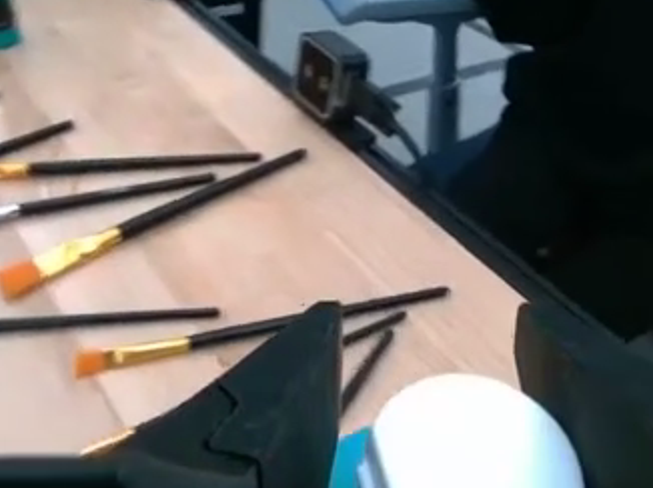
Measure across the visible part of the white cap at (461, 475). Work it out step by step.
True size ≈ 2.7 cm
Edge pixels: (357, 475), (581, 475)
Size in pixels = 581 − 357 = 224 px
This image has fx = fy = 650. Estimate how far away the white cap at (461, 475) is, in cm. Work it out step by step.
Distance = focal length × true size ÷ size in pixels = 650 × 2.7 ÷ 224 = 7.8 cm
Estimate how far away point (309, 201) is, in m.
0.38
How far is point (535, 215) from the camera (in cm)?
70.1
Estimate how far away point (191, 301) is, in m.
0.31
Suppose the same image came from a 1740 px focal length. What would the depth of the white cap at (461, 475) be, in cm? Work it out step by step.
Distance = focal length × true size ÷ size in pixels = 1740 × 2.7 ÷ 224 = 21.0 cm
